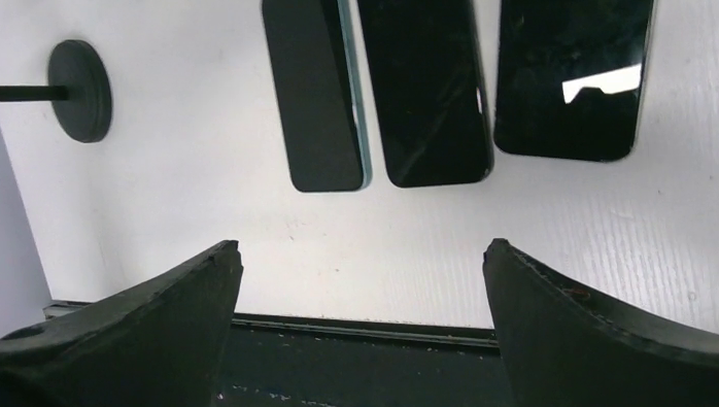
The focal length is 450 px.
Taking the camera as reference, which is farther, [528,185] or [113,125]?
[113,125]

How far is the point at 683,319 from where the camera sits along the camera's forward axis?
0.734 feet

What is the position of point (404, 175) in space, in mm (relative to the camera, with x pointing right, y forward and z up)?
(29, 289, 18)

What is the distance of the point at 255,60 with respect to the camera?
0.347 m

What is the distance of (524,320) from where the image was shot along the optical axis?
0.362 feet

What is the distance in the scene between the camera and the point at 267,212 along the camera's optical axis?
1.248 feet

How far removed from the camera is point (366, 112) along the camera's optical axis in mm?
301

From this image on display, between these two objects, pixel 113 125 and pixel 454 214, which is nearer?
pixel 454 214

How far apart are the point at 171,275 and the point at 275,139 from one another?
25.0 cm

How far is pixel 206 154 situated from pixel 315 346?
0.198 m

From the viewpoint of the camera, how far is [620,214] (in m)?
0.228

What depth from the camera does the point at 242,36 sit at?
0.349 meters

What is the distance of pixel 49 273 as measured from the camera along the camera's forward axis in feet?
2.249

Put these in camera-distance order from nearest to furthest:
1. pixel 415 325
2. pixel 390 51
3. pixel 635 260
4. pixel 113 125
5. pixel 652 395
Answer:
pixel 652 395 < pixel 635 260 < pixel 390 51 < pixel 415 325 < pixel 113 125

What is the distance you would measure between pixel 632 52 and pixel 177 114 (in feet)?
1.209

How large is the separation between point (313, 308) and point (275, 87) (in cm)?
18.2

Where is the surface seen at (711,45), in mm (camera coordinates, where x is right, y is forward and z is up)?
(157, 192, 70)

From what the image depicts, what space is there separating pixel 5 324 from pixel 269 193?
1.970 ft

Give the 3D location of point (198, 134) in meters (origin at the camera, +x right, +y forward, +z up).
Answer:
(-0.148, 0.408, 0.063)

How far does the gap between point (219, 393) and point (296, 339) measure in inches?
6.13

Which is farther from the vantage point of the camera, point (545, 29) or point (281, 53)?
point (281, 53)

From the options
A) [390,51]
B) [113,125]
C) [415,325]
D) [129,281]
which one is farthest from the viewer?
[129,281]

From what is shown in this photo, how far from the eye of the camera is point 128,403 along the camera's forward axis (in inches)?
3.03
